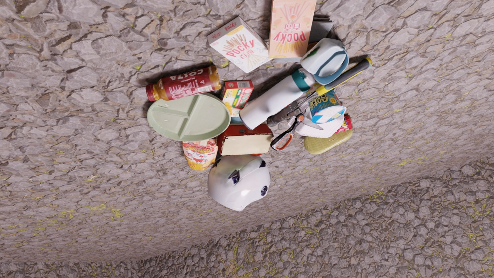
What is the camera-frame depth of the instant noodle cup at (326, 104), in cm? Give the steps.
Opposite edges: (310, 117), (340, 102)
True span parallel to the image plane ≈ 9.7 cm
Apparent span = √((340 − 310)² + (117 − 102)²) = 34 px
Focal length ≈ 350 px
Distance = focal length × true span / apparent span = 350 × 9.7 / 34 = 99.9 cm
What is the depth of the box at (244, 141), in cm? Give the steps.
Opposite edges: (217, 139), (272, 139)
True span parallel to the image plane ≈ 17.2 cm
Apparent span = 272 − 217 = 55 px
Distance = focal length × true span / apparent span = 350 × 17.2 / 55 = 109.5 cm
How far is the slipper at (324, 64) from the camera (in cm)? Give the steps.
Opposite edges: (312, 74), (343, 43)
True span parallel to the image plane ≈ 10.3 cm
Apparent span = √((343 − 312)² + (74 − 43)²) = 44 px
Distance = focal length × true span / apparent span = 350 × 10.3 / 44 = 81.9 cm
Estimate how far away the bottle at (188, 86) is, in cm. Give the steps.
Opposite edges: (146, 94), (219, 77)
True span parallel to the image plane ≈ 18.0 cm
Apparent span = √((219 − 146)² + (94 − 77)²) = 75 px
Distance = focal length × true span / apparent span = 350 × 18.0 / 75 = 84.0 cm
